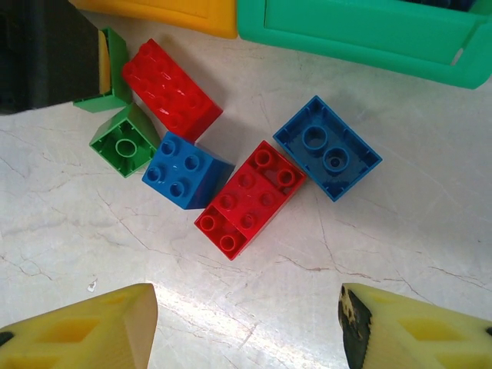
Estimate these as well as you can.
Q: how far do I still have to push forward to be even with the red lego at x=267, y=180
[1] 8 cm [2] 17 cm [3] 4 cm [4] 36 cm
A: 1
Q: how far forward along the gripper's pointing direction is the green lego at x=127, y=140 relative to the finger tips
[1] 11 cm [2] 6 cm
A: 1
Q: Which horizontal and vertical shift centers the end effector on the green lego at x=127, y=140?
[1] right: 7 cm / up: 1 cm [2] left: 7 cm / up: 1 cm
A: 2
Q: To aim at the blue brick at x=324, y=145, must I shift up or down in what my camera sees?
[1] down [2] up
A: 2
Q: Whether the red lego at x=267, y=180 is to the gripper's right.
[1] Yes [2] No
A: 1
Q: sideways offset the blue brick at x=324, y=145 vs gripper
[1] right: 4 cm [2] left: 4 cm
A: 1
